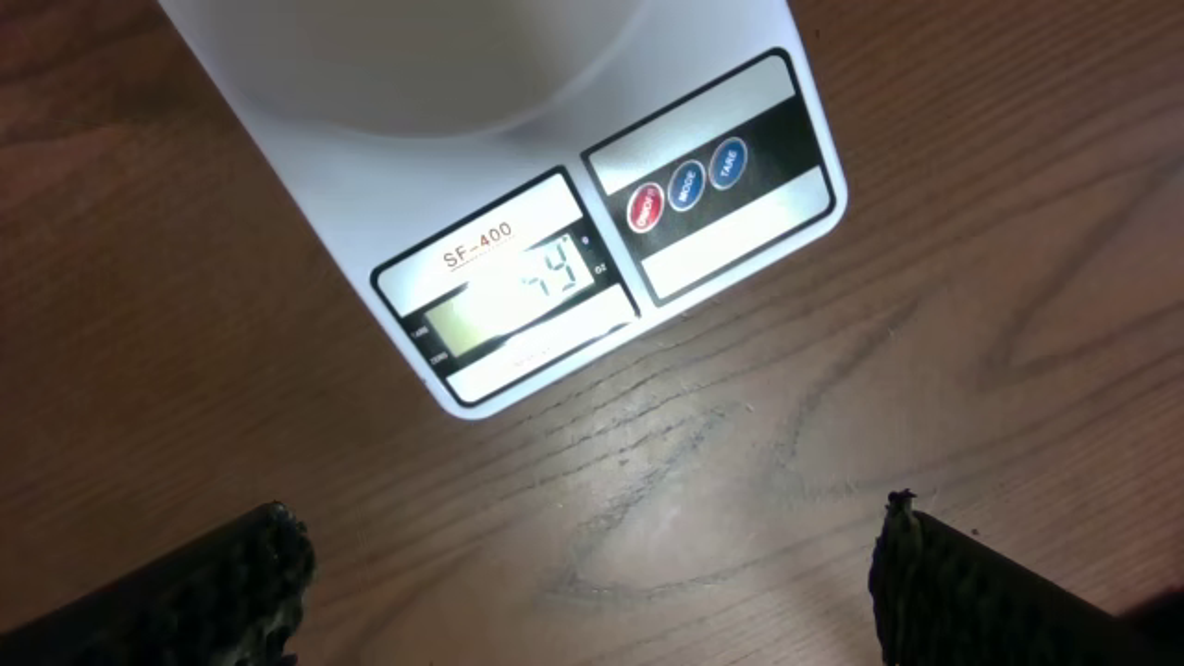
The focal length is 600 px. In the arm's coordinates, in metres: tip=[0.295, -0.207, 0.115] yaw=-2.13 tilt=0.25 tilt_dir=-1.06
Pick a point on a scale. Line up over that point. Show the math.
Scale: pixel (537, 213)
Going straight down, the gripper lands at: (553, 358)
Gap right in the picture ≈ -0.005 m
Gap up in the picture ≈ 0.048 m
Picture right, in the arm's axes = (cos(yaw), sin(yaw)) = (cos(-2.13), sin(-2.13)) = (-0.531, -0.848)
Picture up, in the arm's axes = (-sin(yaw), cos(yaw)) = (0.848, -0.531)
Move = gap right × picture right + gap up × picture up = -0.005 × (-0.531, -0.848) + 0.048 × (0.848, -0.531) = (0.043, -0.021) m
Target = tip + move = (0.295, -0.207) + (0.043, -0.021) = (0.338, -0.228) m
Distance to move = √(0.043² + (-0.021)²) = 0.048 m
Lined up before moving (within 0.02 m)? 0.048 ≥ 0.02, so no
